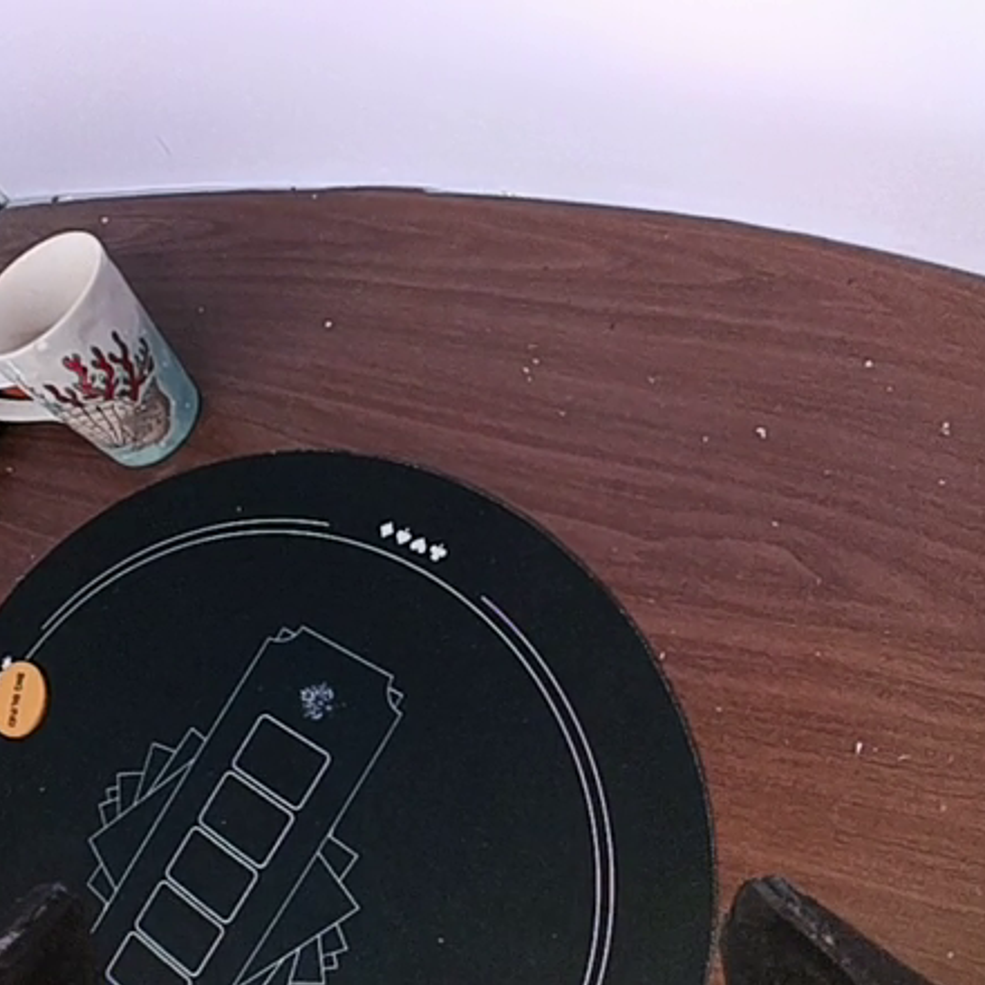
From the camera's perspective, if the gripper moves sideways to knock the mug at column 61, row 334 aside, is the gripper side closest to the mug at column 61, row 334 its left or right? left
Sweeping sideways from the photo's centre, which direction gets you to the orange disc marked BIG BLIND at column 21, row 692 before you hit the edge, right or left? left
